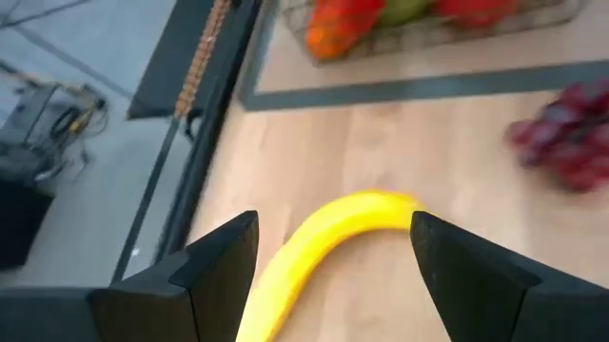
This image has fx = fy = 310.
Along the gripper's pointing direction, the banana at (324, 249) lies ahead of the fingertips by 10.8 cm.
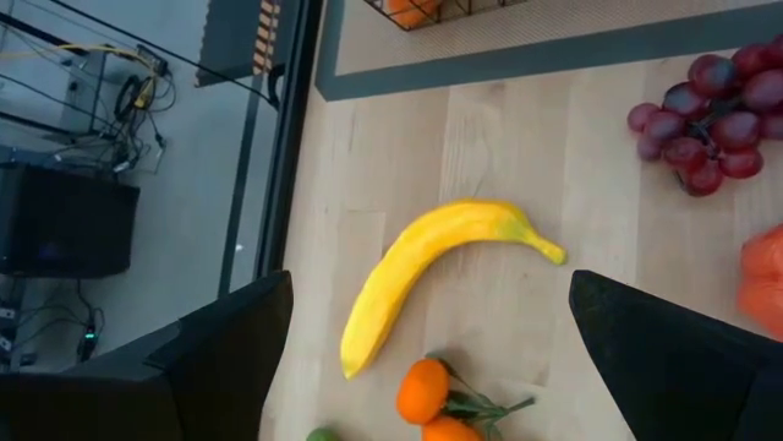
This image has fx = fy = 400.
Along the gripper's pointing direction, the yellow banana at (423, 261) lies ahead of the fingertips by 16.5 cm.
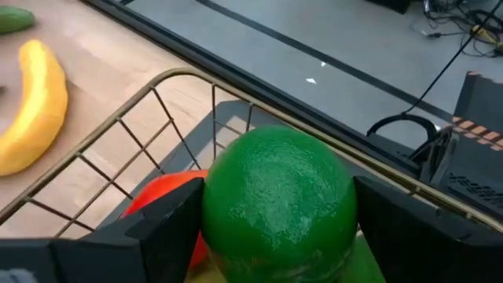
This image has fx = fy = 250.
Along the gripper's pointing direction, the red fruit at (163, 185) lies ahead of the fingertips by 4.2 cm.
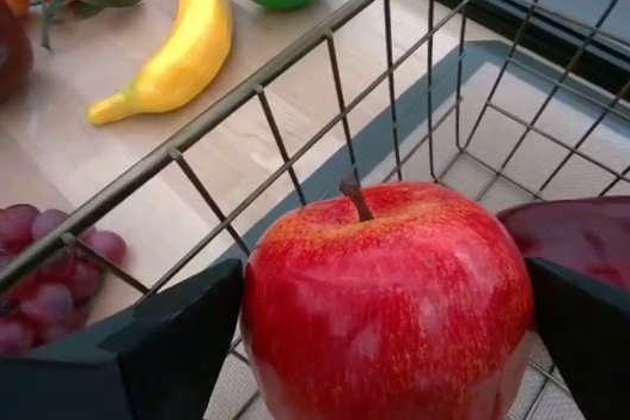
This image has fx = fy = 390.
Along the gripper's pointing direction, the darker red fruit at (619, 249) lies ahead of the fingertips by 3.4 cm.
